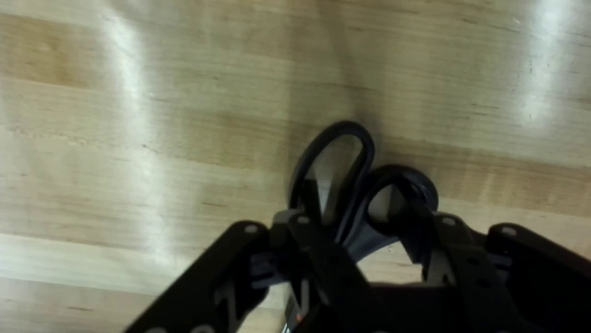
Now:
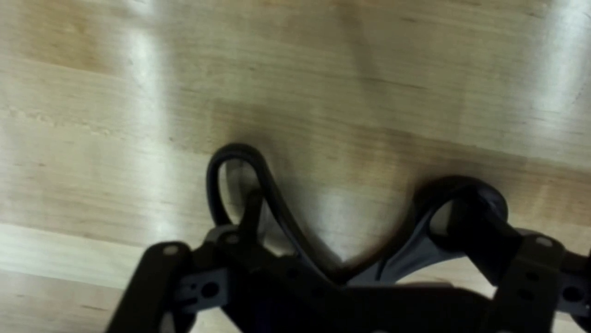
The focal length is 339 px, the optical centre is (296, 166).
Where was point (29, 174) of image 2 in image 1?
[11, 184]
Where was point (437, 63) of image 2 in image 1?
[385, 66]
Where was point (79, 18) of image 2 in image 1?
[52, 37]
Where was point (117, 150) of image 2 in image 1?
[95, 158]
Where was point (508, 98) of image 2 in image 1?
[451, 96]
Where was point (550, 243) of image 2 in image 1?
on the gripper
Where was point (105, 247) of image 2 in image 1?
[88, 250]
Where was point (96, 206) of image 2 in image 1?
[77, 211]
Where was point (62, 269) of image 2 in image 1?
[48, 273]
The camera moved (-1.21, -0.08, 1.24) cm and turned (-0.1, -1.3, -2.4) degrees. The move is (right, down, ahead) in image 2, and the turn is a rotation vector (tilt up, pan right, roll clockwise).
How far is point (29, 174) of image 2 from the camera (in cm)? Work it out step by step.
Same point in image 1: (11, 184)
Lens distortion: small
Corrected for the turn = (11, 184) rotated by (0.1, 1.3, 2.4) degrees = (23, 172)
Shift in x = 23 - 29 = -6 px, too small to triangulate
Depth: about 15.2 cm
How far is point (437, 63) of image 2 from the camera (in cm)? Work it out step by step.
Same point in image 1: (385, 66)
Lens distortion: small
Corrected for the turn = (385, 66) rotated by (0.1, 1.3, 2.4) degrees = (397, 69)
Shift in x = 397 - 437 = -40 px
Pixels from centre = 397 - 296 = 101 px
Depth = (focal length * move right - pixels from centre * move ahead) / shift = (339 * (-1.21) - 101 * 1.24) / (-40) = (-410.19 - 125.24) / (-40) = -535.43 / (-40) = 13.4 cm
